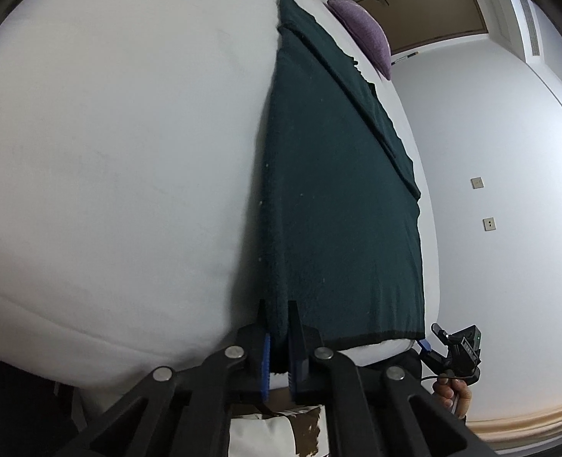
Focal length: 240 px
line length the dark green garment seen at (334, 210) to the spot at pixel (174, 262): 13.8 centimeters.
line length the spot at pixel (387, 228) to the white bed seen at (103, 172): 30.1 centimeters.
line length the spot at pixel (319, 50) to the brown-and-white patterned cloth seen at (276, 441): 45.8 centimeters.
